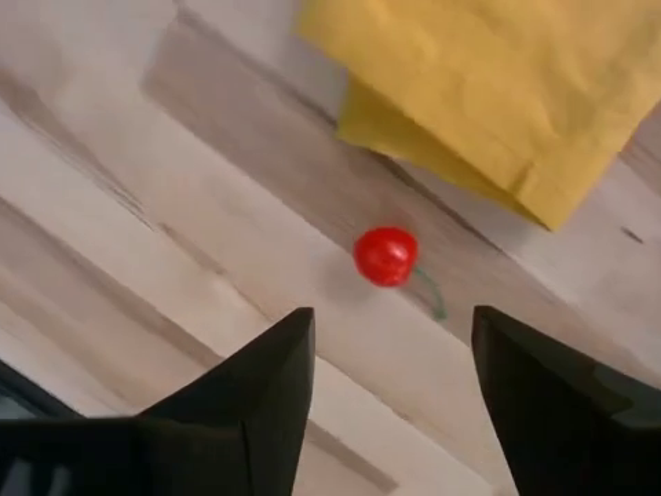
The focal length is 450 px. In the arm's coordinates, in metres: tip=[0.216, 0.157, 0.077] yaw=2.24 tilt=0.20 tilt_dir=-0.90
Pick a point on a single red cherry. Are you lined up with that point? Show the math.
Single red cherry: at (387, 258)
Where the gripper would land: (424, 220)
Error right in the picture ~ -0.012 m
Error up in the picture ~ -0.011 m
Picture right, in the arm's axes = (cos(yaw), sin(yaw)) = (cos(2.24), sin(2.24)) = (-0.620, 0.784)
Picture up, in the arm's axes = (-sin(yaw), cos(yaw)) = (-0.784, -0.620)
Move = error right * picture right + error up * picture up = -0.012 * (-0.620, 0.784) + (-0.011) * (-0.784, -0.620) = (0.016, -0.003) m
New position = tip + move = (0.216, 0.157) + (0.016, -0.003) = (0.232, 0.154) m
Length of the move = sqrt(0.016**2 + (-0.003)**2) = 0.016 m
Lined up (within 0.02 m)? 0.016 < 0.02, so yes
